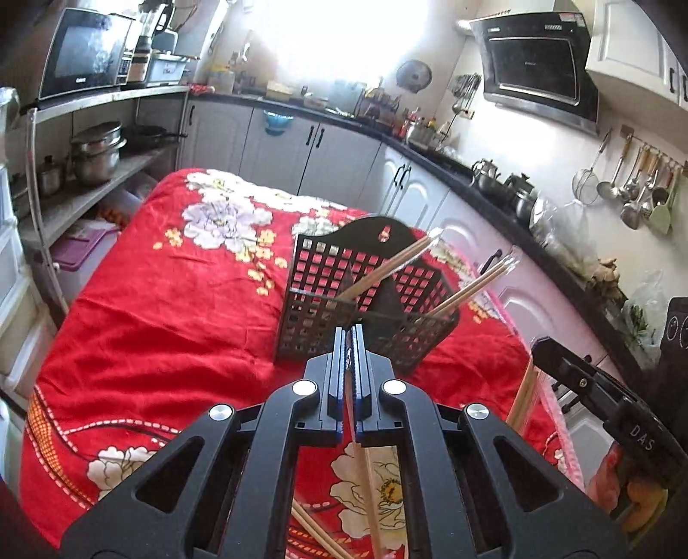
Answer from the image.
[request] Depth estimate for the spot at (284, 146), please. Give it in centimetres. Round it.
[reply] Its depth is about 143 cm.
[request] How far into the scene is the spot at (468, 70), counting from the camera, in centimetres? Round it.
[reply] Estimated at 148 cm.
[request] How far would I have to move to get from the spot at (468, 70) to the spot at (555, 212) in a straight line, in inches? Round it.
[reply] ~72 in
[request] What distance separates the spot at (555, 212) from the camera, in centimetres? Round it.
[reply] 50 cm, roughly.
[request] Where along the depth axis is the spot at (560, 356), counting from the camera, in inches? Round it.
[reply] 4 in from the camera.
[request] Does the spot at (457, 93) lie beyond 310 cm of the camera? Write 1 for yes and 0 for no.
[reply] 0
